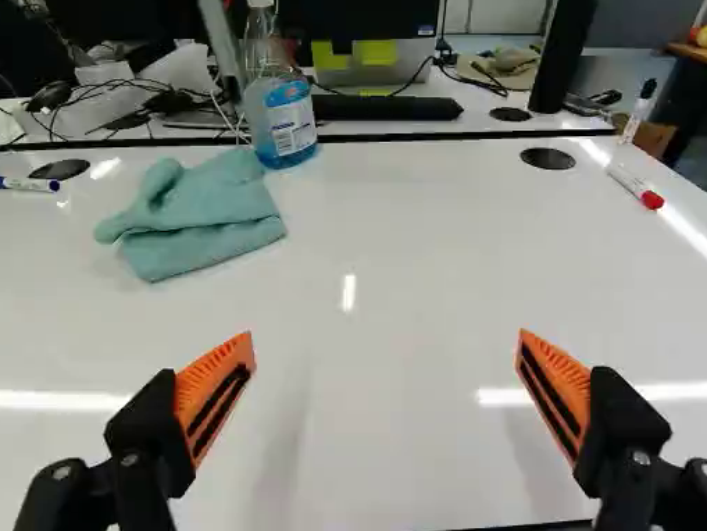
### Locate the spray bottle with one point. Don't guess: give "null" if it isn't shown.
(281,104)

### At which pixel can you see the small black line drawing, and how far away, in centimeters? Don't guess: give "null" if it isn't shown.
null

### Estimate the true distance between point (403,164) and point (132,93). I need it in centimeters. Round it.
64 centimetres

